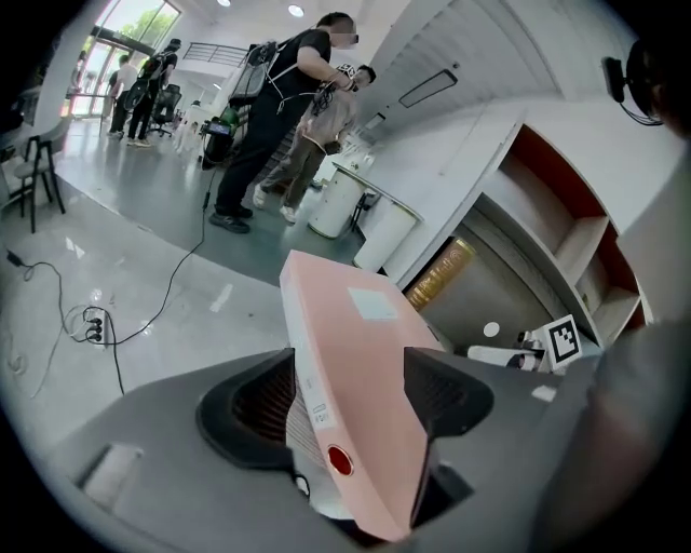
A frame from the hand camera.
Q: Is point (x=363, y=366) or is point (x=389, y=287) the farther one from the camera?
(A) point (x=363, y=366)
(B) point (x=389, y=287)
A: B
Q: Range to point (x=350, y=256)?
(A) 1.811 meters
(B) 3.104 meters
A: A
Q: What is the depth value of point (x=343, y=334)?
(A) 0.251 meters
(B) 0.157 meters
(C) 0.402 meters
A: B
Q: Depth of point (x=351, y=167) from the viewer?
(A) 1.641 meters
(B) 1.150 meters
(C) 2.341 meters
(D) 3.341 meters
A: A
